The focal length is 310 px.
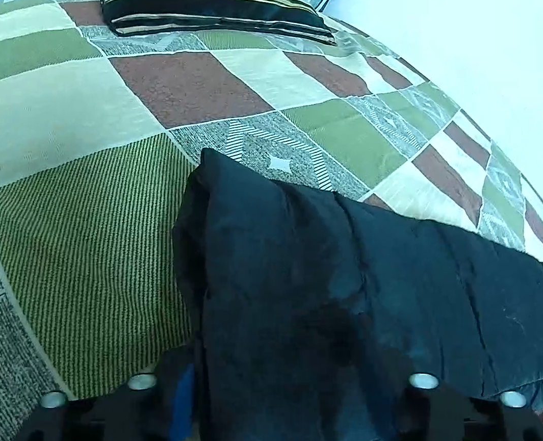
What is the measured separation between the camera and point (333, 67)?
384 millimetres

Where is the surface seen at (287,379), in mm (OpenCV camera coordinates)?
(5, 49, 89)

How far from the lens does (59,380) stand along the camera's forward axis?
7.3 cm

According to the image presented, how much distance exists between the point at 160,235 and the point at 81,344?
2.20 inches

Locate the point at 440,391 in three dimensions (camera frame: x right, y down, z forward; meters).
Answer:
(0.042, 0.042, 0.061)

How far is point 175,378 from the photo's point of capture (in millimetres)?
73

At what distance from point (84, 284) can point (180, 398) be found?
57mm

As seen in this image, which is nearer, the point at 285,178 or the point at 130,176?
the point at 130,176

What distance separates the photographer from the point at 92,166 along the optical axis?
129 mm

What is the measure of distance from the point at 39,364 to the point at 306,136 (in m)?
0.22

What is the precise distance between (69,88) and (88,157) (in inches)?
2.76

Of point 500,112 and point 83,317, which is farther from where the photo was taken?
point 500,112

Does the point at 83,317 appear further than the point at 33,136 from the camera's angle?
No

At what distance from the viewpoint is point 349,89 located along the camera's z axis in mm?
348

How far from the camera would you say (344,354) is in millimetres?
102

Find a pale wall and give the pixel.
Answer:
[540,68]

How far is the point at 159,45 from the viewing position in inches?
9.37

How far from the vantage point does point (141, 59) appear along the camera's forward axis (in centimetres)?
21.0
